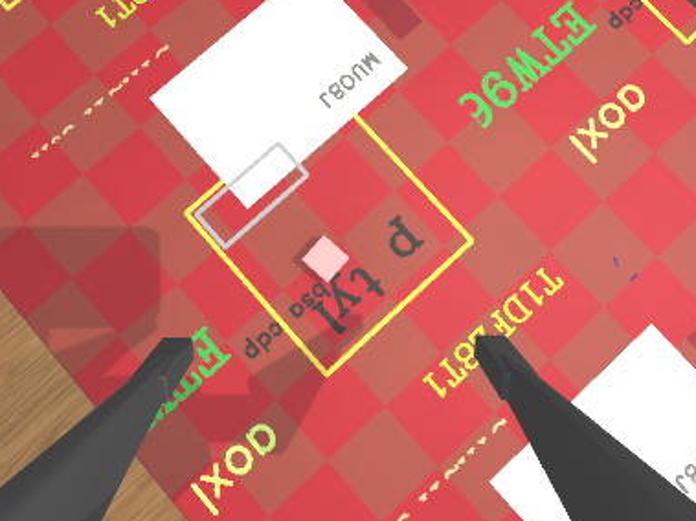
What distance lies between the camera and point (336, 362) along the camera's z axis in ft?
0.82

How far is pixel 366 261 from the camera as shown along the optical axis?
250 millimetres

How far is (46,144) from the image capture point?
24.3cm

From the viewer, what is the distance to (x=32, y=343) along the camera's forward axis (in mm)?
954

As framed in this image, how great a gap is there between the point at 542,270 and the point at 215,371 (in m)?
0.21

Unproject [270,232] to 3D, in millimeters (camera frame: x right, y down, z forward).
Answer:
(-49, -19, 248)

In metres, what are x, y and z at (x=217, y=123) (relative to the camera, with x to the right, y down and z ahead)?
(-0.085, -0.088, 0.247)

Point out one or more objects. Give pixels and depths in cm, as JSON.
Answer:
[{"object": "block", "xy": [325, 259], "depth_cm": 23.1}]

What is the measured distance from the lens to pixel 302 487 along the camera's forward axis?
24.9cm

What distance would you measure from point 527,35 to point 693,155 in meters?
0.13

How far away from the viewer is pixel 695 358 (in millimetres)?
258

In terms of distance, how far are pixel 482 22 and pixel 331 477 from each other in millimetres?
300

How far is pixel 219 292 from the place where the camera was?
0.809 feet

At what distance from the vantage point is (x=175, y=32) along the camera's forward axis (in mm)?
246
